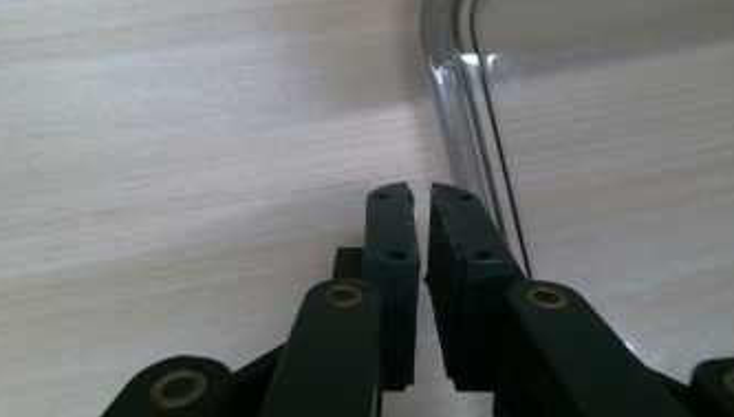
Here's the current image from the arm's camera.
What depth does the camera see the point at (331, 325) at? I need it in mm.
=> 66 millimetres.
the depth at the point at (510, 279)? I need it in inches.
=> 3.0 inches.
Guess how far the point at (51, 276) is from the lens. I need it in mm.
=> 106 millimetres.
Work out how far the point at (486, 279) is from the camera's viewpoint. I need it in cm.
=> 7.6 centimetres.
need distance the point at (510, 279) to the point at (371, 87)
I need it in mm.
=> 66 millimetres.
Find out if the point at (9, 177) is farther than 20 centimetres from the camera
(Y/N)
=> N.
